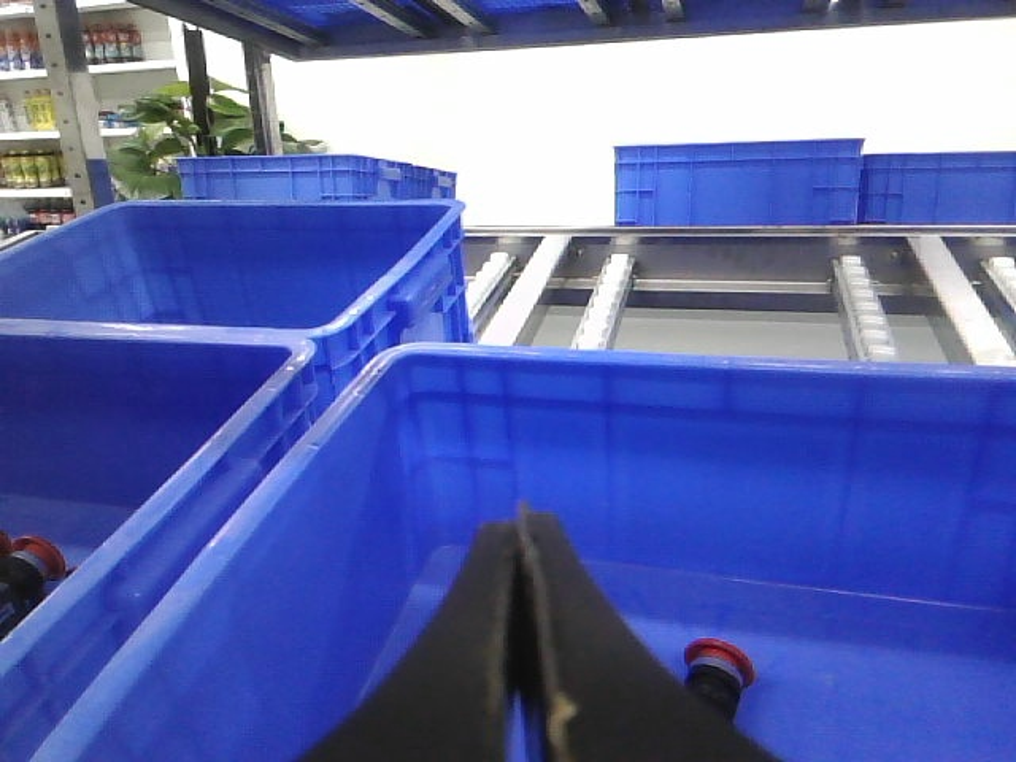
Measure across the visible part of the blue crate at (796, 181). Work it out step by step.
True size ≈ 42.1 cm
Edges: (616, 182), (859, 182)
Size in pixels = 859 - 616 = 243 px
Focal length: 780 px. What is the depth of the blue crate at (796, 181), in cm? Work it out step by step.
Distance from the camera = focal length * true size / size in pixels = 780 * 42.1 / 243 = 135.1 cm
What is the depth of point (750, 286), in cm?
107.5
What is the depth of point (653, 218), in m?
1.472
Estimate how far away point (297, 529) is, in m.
0.386
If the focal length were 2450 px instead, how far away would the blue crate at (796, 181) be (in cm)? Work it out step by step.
Distance from the camera = focal length * true size / size in pixels = 2450 * 42.1 / 243 = 424.5 cm
